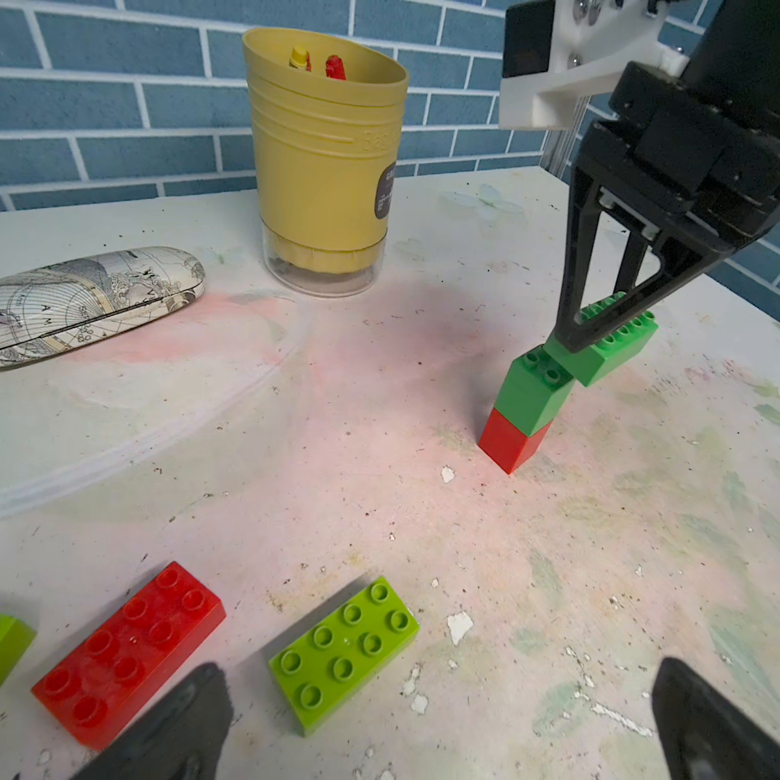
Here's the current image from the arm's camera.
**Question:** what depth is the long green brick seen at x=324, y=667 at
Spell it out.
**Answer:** one hundred ninety-seven millimetres

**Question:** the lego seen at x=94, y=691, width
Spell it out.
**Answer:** thirty-six millimetres

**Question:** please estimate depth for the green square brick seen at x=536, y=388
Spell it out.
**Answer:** two hundred sixty millimetres

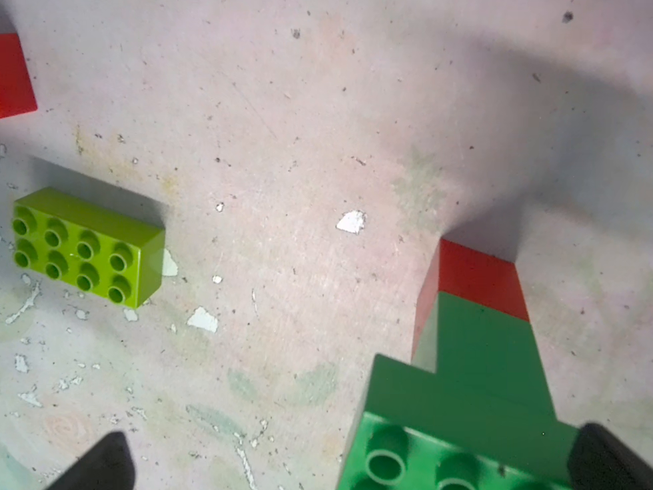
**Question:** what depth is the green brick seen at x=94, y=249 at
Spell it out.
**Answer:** two hundred one millimetres

